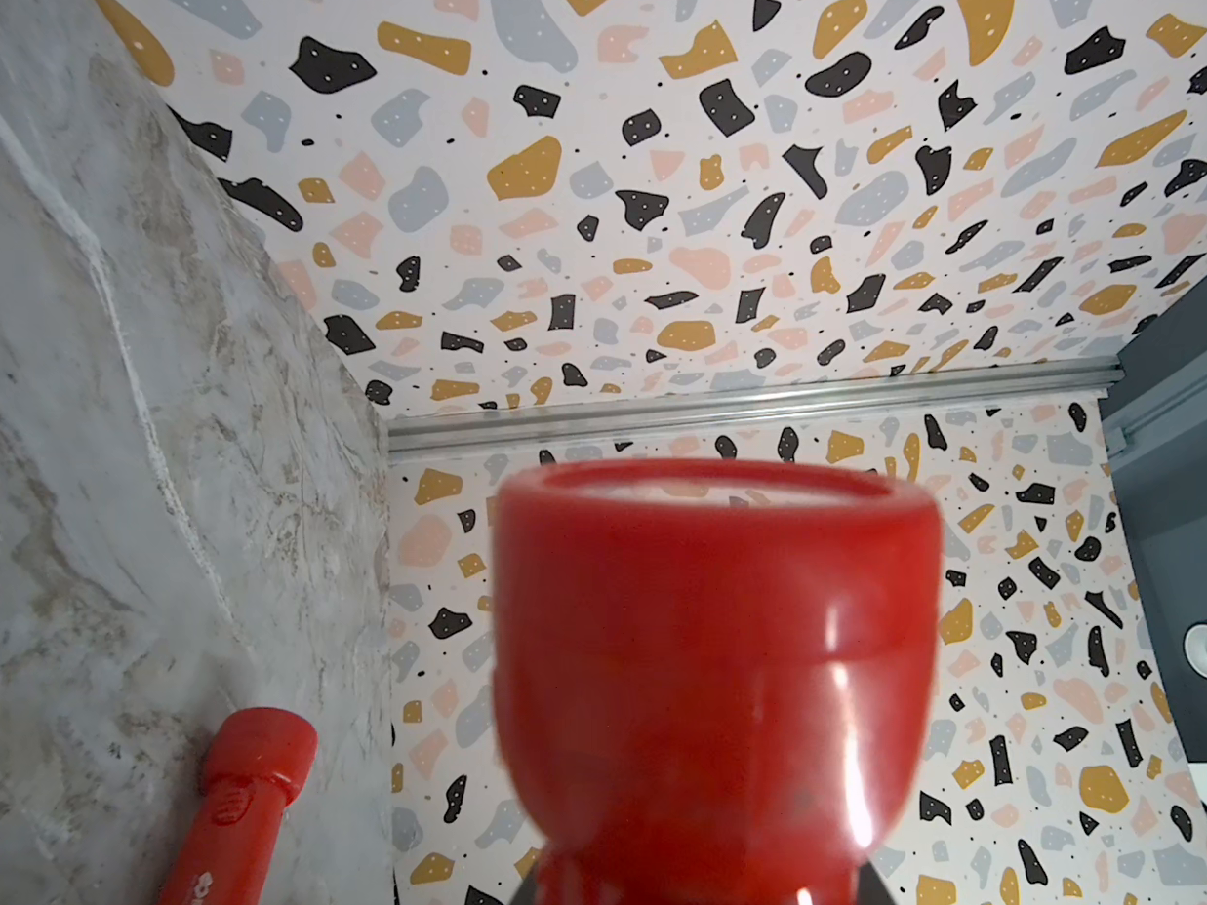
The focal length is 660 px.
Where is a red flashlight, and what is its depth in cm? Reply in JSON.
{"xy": [261, 754], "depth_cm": 31.5}
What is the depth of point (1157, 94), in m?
0.510
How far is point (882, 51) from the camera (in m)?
0.434
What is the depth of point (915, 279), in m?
0.671
